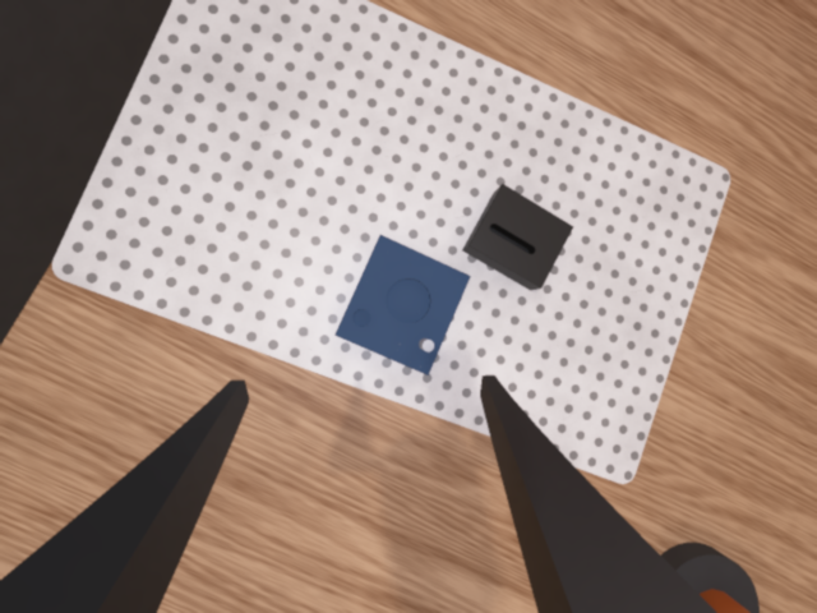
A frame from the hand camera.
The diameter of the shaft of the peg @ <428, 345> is 0.9cm.
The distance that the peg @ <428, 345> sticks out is 1.8cm.
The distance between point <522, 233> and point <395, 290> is 10.8cm.
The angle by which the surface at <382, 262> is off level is 0°.
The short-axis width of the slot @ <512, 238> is 0.7cm.
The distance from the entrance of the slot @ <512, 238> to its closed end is 1.2cm.
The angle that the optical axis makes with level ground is 83°.
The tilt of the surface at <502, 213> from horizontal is 0°.
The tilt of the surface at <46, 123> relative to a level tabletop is 90°.
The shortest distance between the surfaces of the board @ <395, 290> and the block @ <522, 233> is 1.6cm.
